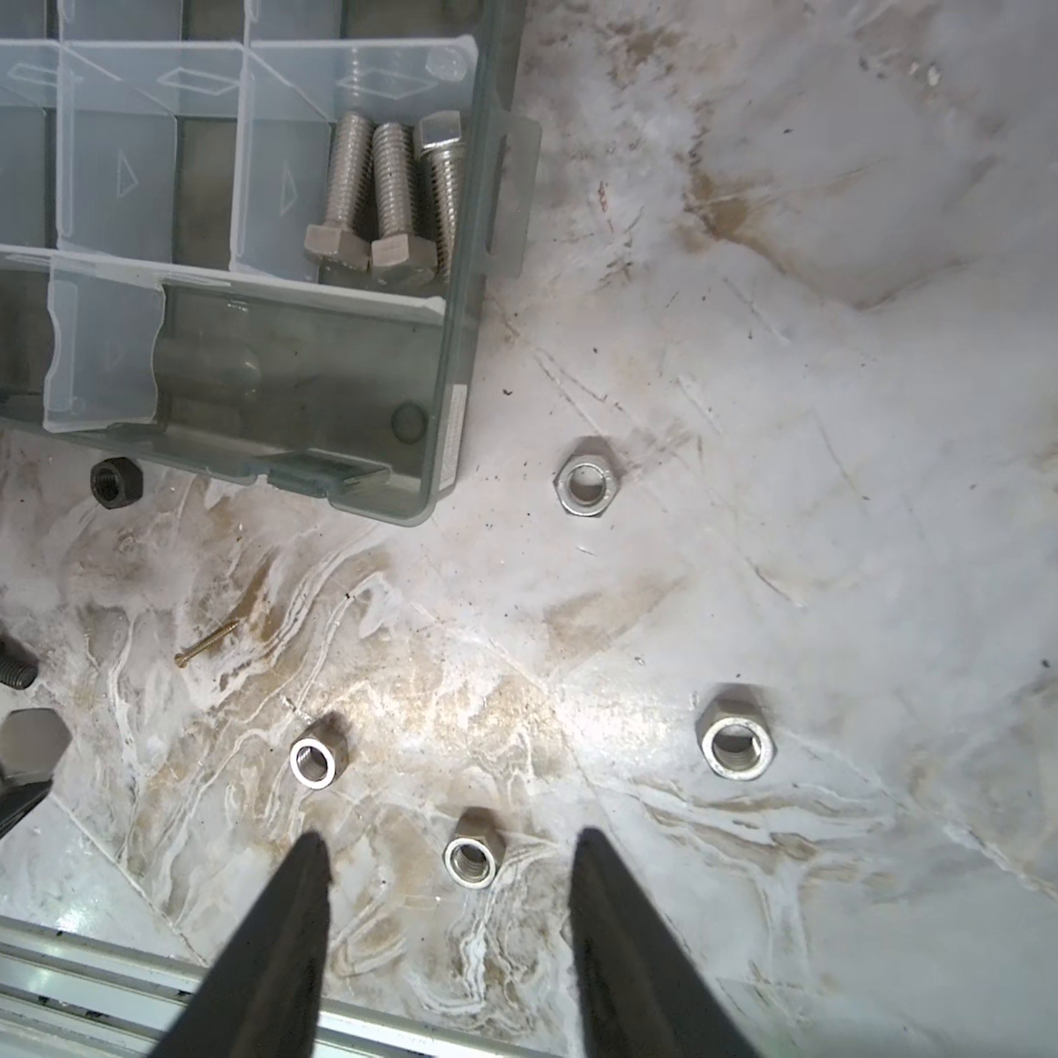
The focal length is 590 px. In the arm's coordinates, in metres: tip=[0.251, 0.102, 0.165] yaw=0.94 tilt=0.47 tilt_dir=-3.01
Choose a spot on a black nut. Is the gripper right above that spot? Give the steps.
Black nut: pixel (114, 479)
Going straight down, the gripper lands at: (572, 609)
Offset right in the image ≈ -0.220 m
Offset up in the image ≈ 0.045 m
Image right, in the arm's axes = (cos(yaw), sin(yaw)) = (cos(0.94), sin(0.94)) = (0.590, 0.808)
Image up, in the arm's axes = (-sin(yaw), cos(yaw)) = (-0.808, 0.590)
Move = offset right · image right + offset up · image up = -0.220 · (0.590, 0.808) + 0.045 · (-0.808, 0.590) = (-0.166, -0.151) m
Target = tip + move = (0.251, 0.102) + (-0.166, -0.151) = (0.085, -0.049) m
Distance to move = √((-0.166)² + (-0.151)²) = 0.224 m
Lined up (within 0.02 m)? 0.224 ≥ 0.02, so no
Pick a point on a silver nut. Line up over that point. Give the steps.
Silver nut: pixel (473, 857)
Going straight down, the gripper lands at: (572, 609)
Offset right in the image ≈ -0.041 m
Offset up in the image ≈ -0.109 m
Image right, in the arm's axes = (cos(yaw), sin(yaw)) = (cos(0.94), sin(0.94)) = (0.590, 0.808)
Image up, in the arm's axes = (-sin(yaw), cos(yaw)) = (-0.808, 0.590)
Move = offset right · image right + offset up · image up = -0.041 · (0.590, 0.808) + (-0.109) · (-0.808, 0.590) = (0.064, -0.097) m
Target = tip + move = (0.251, 0.102) + (0.064, -0.097) = (0.315, 0.005) m
Distance to move = √(0.064² + (-0.097)²) = 0.116 m
Lined up already (within 0.02 m)? 0.116 ≥ 0.02, so no
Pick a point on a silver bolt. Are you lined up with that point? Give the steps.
Silver bolt: pixel (337, 244)
Going straight down, the gripper lands at: (572, 609)
Offset right in the image ≈ -0.082 m
Offset up in the image ≈ 0.127 m
Image right, in the arm's axes = (cos(yaw), sin(yaw)) = (cos(0.94), sin(0.94)) = (0.590, 0.808)
Image up, in the arm's axes = (-sin(yaw), cos(yaw)) = (-0.808, 0.590)
Move = offset right · image right + offset up · image up = -0.082 · (0.590, 0.808) + 0.127 · (-0.808, 0.590) = (-0.151, 0.009) m
Target = tip + move = (0.251, 0.102) + (-0.151, 0.009) = (0.100, 0.111) m
Distance to move = √((-0.151)² + 0.009²) = 0.151 m
Lined up (within 0.02 m)? 0.151 ≥ 0.02, so no
